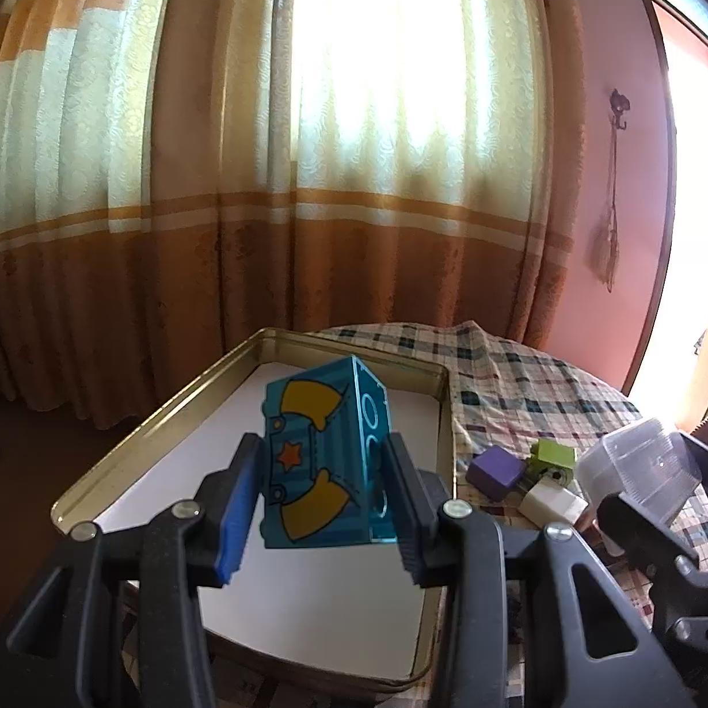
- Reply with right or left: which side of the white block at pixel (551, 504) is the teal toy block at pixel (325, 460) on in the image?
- left
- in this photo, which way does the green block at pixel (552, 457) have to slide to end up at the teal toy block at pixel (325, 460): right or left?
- left
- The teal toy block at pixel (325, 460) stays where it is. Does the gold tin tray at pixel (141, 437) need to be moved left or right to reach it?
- right
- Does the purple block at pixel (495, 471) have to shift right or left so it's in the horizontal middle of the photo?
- left
